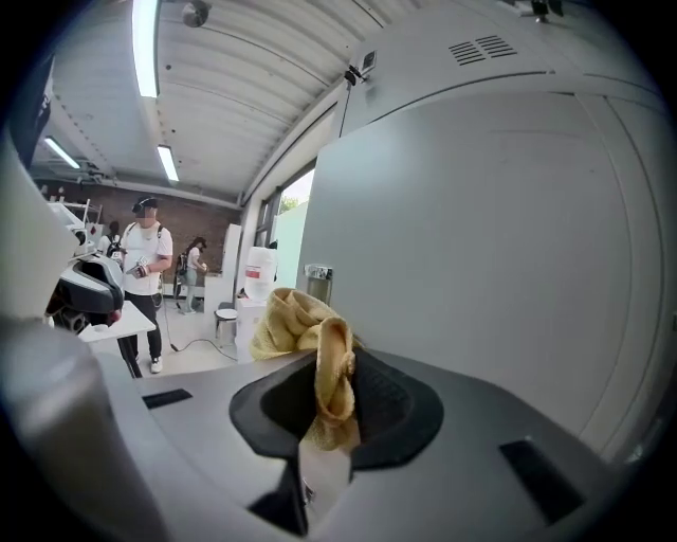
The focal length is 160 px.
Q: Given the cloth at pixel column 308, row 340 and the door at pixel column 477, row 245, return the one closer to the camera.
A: door
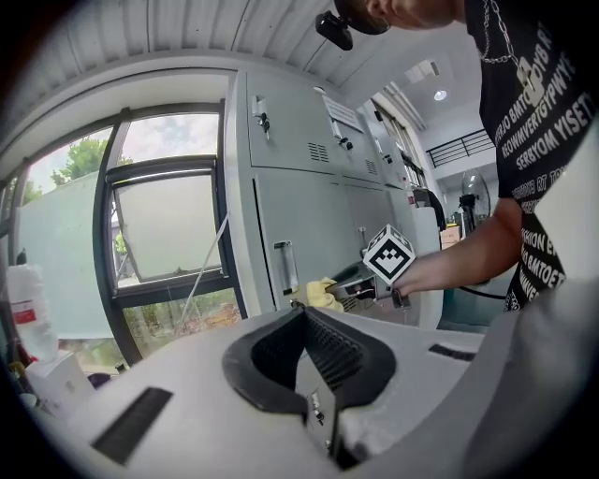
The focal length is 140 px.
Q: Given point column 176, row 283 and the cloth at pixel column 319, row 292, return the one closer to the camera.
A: cloth at pixel column 319, row 292
